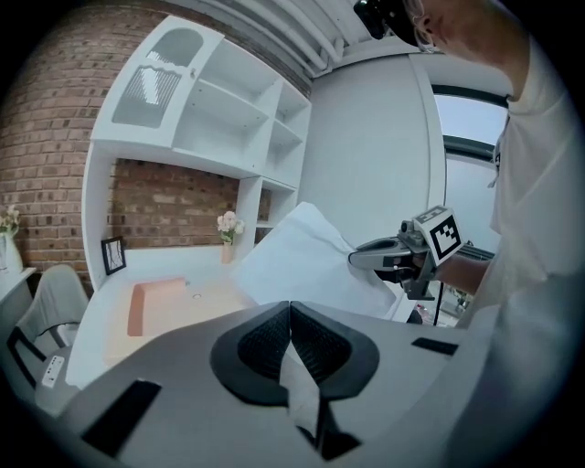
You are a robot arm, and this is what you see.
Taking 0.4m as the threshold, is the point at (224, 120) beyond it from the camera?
yes
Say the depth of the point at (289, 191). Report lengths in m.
It's about 0.897m away.
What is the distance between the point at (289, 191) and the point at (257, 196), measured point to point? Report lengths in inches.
I'd say 11.3in.
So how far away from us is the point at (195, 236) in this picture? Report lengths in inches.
Roughly 29.5in.
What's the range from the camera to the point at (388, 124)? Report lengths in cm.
Somewhere near 72.0cm.
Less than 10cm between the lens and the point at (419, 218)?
no
